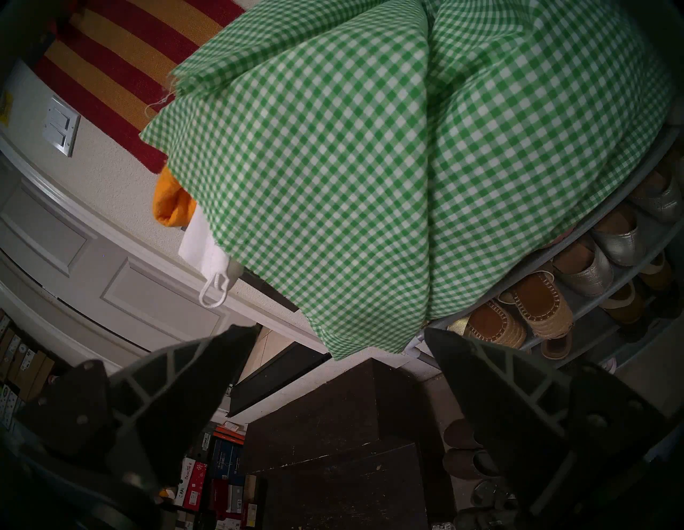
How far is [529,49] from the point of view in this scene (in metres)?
0.076

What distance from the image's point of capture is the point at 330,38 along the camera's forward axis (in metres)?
0.095

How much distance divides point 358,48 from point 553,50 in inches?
3.03

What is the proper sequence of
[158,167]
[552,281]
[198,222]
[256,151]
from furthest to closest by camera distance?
[158,167] > [552,281] > [198,222] > [256,151]

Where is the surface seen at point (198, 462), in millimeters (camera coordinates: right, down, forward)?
(-805, 1130, 1264)

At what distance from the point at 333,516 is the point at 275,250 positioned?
3.817 feet

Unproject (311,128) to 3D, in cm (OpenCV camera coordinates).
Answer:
(-1.3, -6.0, 11.2)

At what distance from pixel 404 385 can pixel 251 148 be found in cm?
100.9

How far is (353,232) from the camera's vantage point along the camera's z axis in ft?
0.446

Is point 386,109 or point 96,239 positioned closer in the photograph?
point 386,109

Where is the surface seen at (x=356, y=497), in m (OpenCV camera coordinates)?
(0.058, 0.835, 0.807)

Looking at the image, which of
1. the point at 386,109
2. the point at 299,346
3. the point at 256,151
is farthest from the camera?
the point at 299,346

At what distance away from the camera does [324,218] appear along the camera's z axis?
5.32 inches

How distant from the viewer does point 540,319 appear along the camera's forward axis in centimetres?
32.8

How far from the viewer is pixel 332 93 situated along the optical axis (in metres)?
0.102

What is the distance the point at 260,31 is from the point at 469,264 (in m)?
0.175

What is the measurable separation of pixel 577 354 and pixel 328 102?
1.932 feet

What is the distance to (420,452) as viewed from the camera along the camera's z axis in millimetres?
765

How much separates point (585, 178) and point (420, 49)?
9.1 cm

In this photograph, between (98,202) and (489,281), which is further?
(98,202)

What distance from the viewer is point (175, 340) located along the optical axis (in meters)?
1.241

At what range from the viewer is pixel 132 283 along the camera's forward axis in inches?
46.59

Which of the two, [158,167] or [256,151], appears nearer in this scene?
[256,151]
